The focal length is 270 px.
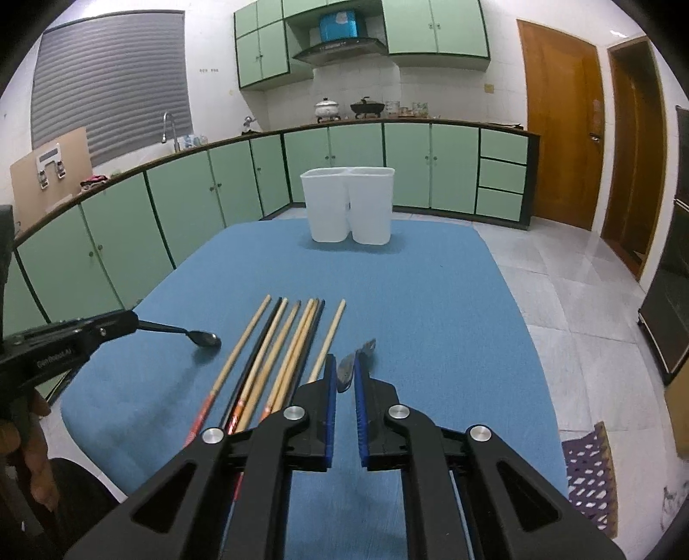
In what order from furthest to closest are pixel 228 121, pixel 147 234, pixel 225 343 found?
pixel 228 121 → pixel 147 234 → pixel 225 343

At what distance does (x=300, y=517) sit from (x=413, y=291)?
0.277 metres

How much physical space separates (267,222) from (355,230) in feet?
0.835

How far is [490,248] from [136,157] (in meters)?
2.592

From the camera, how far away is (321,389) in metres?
0.090

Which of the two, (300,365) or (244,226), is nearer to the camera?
(300,365)

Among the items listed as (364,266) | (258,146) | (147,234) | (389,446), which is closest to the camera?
(389,446)

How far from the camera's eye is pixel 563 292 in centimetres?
105.5

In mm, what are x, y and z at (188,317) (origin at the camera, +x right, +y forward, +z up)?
(-217, 320, -33)

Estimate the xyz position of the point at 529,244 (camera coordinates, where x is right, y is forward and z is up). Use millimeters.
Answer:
(1298, 1505, 339)

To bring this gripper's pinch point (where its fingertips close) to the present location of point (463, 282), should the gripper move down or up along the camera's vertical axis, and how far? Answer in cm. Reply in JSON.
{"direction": "up", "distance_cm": 5.1}

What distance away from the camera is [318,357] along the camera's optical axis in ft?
0.812

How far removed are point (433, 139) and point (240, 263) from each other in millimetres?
1826

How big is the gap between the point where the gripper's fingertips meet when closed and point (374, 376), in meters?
0.109

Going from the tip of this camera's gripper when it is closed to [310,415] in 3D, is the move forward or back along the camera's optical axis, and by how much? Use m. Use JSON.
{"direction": "back", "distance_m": 0.054}

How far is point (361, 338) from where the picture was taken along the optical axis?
0.885 ft

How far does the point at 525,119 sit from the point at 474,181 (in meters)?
0.972

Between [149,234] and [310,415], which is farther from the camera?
[149,234]

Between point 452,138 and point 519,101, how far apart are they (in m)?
0.970

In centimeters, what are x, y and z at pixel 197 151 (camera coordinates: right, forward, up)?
(-95.4, 133.2, 91.2)

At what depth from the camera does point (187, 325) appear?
1.004 ft

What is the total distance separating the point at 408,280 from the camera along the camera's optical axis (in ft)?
1.147

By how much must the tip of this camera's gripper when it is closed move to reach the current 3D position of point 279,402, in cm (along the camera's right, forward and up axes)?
(-5.6, 7.6, -5.6)

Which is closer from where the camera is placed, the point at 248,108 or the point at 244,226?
the point at 244,226

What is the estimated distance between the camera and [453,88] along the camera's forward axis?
1.687 m

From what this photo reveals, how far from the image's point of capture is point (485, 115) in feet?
5.637

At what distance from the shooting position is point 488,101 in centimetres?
162.8
